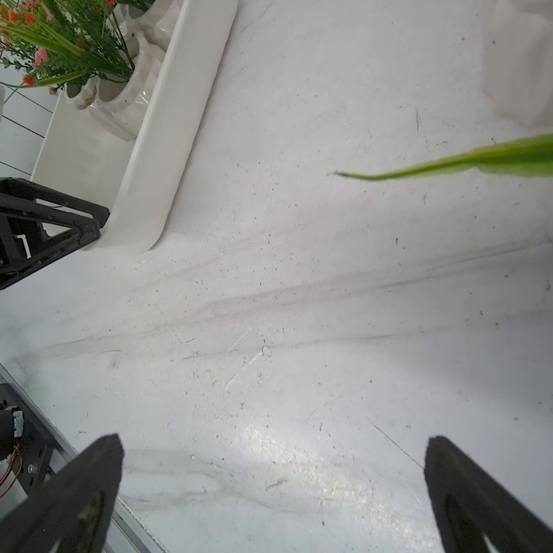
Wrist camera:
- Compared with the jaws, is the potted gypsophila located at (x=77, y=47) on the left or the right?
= left
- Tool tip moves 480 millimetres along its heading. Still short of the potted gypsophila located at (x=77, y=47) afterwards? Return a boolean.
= false
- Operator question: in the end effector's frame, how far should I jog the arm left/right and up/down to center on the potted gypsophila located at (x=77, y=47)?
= 220 millimetres to the left / 147 millimetres up
